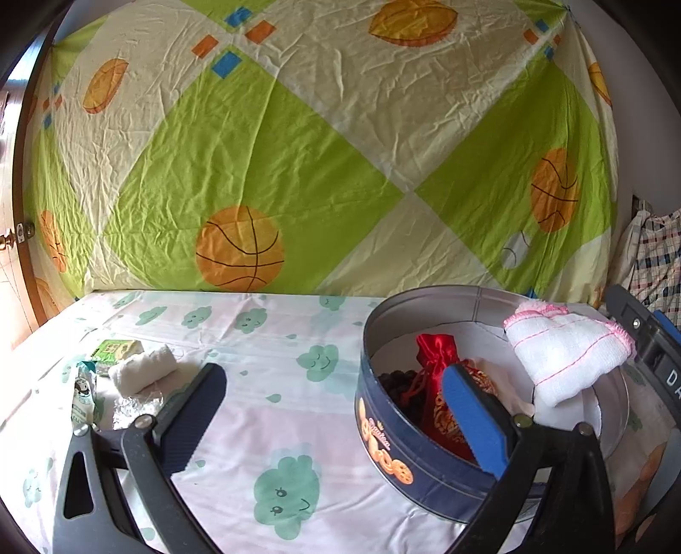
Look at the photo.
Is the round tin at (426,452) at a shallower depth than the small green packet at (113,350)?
yes
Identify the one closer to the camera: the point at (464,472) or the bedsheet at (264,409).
The point at (464,472).
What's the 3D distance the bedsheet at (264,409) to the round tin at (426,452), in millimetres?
About 151 millimetres, straight-line.
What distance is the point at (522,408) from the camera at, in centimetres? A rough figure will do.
It's about 16 centimetres away.
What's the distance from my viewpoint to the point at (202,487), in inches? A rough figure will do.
About 5 inches from the camera.
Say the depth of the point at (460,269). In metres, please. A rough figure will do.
Maybe 0.40 metres.
